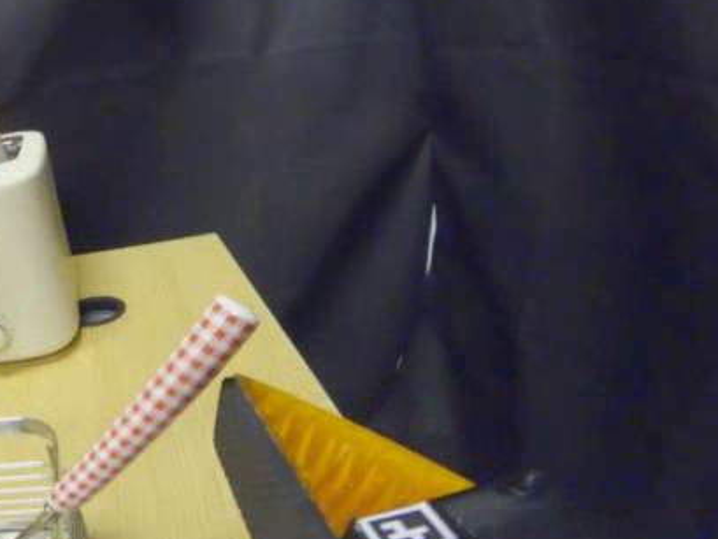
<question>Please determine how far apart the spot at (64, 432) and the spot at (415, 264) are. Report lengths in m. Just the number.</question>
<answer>0.663</answer>
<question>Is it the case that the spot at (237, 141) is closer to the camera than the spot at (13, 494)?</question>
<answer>No.</answer>
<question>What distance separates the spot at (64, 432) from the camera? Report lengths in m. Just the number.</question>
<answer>0.288</answer>
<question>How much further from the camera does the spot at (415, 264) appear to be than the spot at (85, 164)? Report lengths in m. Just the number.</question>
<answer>0.271</answer>
